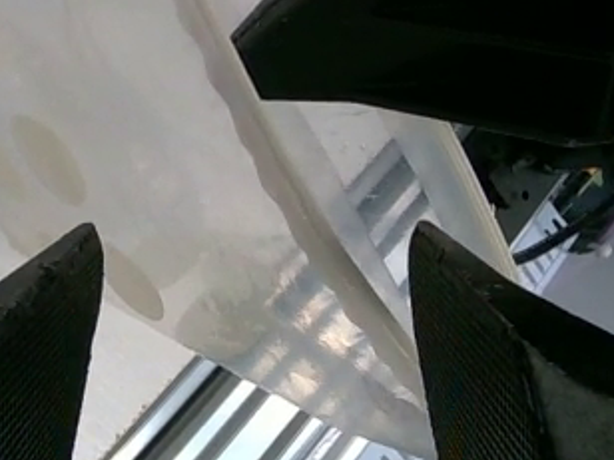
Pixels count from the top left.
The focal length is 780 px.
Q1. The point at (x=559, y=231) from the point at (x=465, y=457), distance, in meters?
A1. approx. 0.45 m

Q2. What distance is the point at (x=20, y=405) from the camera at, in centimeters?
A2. approx. 10 cm

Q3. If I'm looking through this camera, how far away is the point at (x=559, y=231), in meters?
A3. approx. 0.54 m

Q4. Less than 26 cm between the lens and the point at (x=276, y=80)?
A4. yep

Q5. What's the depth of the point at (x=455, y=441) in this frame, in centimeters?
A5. approx. 12 cm

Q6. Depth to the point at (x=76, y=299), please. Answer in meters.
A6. approx. 0.13 m

